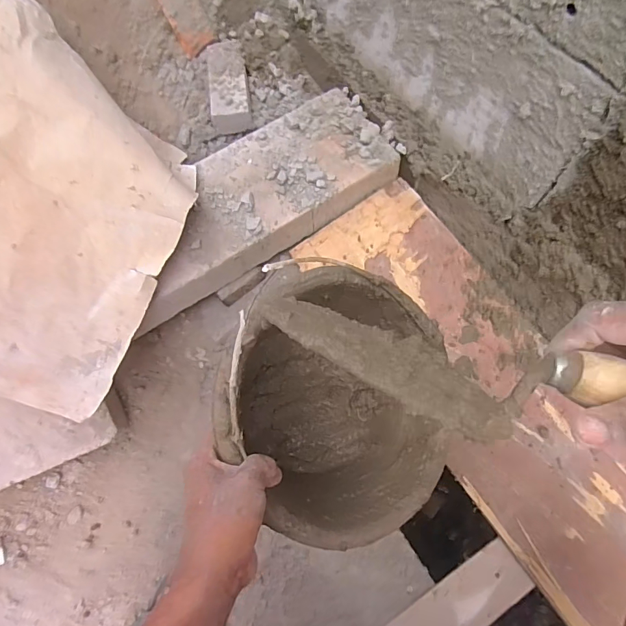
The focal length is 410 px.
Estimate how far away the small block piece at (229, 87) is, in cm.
84.2
